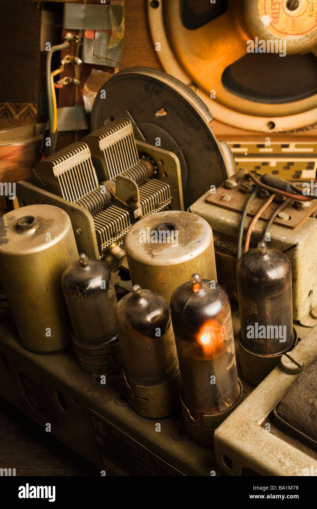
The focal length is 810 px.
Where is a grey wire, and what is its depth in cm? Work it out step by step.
Position in the image: (275, 216)
Edges: (262, 241), (288, 198)
Size in the image = sqrt((288 - 262)^2 + (241 - 198)^2) = 50 px
Real size: about 2.3 cm
Depth = focal length * real size / size in the image = 810 * 2.3 / 50 = 37.3 cm
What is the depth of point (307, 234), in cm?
35.6
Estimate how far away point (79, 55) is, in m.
0.43
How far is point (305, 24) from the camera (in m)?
0.45
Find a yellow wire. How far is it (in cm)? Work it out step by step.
Position in the image: (54, 98)
Edges: (54, 70), (54, 132)
Size in the image = 132 - 70 = 62 px
Real size: about 3.2 cm
Depth = focal length * real size / size in the image = 810 * 3.2 / 62 = 41.8 cm
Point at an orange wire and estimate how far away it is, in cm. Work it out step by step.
Position in the image: (256, 220)
Edges: (244, 252), (271, 194)
Size in the image = sqrt((271 - 244)^2 + (252 - 194)^2) = 64 px
Real size: about 2.9 cm
Depth = focal length * real size / size in the image = 810 * 2.9 / 64 = 36.7 cm
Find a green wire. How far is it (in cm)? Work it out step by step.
Position in the image: (243, 220)
Edges: (237, 259), (256, 187)
Size in the image = sqrt((256 - 237)^2 + (259 - 187)^2) = 74 px
Real size: about 3.4 cm
Depth = focal length * real size / size in the image = 810 * 3.4 / 74 = 37.2 cm
